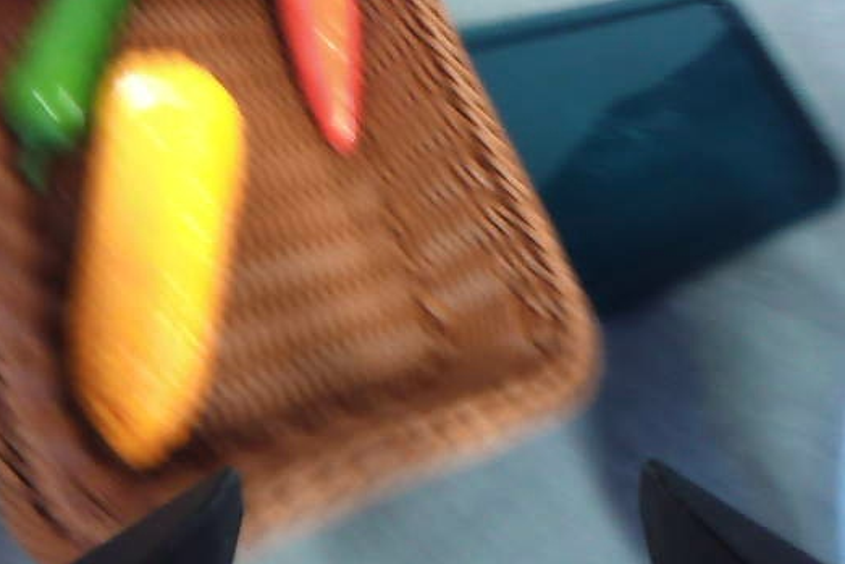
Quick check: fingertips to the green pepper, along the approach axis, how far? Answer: ~18.2 centimetres
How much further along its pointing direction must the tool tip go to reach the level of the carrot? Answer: ~22.5 centimetres
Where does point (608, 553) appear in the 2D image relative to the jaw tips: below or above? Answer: below
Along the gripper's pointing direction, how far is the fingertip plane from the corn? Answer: ~12.4 centimetres
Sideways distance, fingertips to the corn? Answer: 9.3 centimetres to the left
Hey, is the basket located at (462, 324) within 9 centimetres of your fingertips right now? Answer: no
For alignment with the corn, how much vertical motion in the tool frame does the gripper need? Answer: 0.8 centimetres up
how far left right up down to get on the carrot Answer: 5.4 centimetres to the left; 7.7 centimetres up
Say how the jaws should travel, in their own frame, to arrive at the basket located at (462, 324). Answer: 0.7 centimetres to the right; 4.1 centimetres down; 17.5 centimetres forward
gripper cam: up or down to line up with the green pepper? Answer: up
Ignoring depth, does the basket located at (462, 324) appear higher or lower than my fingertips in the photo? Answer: higher
